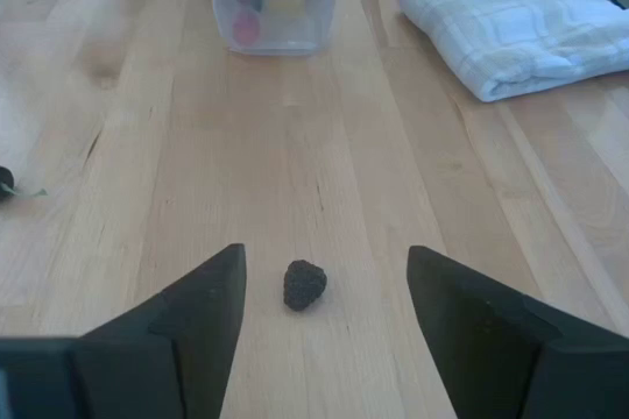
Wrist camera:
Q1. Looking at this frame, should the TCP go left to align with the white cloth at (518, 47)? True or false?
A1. false

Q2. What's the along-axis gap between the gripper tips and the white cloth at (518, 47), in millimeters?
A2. 235 millimeters

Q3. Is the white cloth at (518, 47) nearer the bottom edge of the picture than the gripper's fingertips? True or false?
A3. false

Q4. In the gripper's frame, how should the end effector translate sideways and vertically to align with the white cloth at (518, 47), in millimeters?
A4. right: 174 millimeters, up: 72 millimeters

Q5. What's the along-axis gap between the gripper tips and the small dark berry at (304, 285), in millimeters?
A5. 84 millimeters

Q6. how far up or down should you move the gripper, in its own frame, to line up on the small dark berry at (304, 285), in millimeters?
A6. down: 56 millimeters

